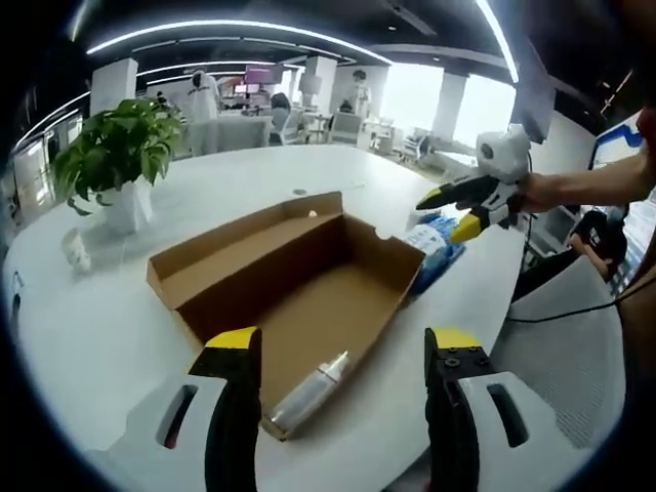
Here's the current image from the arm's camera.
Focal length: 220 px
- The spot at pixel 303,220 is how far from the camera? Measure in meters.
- Close to 0.382 m.
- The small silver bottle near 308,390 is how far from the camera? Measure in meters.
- Close to 0.176 m.
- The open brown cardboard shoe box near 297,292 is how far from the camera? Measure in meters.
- Close to 0.312 m.
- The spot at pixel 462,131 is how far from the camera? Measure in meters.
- Close to 3.633 m.
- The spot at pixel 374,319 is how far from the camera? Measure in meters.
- Close to 0.292 m.
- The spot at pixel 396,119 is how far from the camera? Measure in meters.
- Close to 4.561 m.
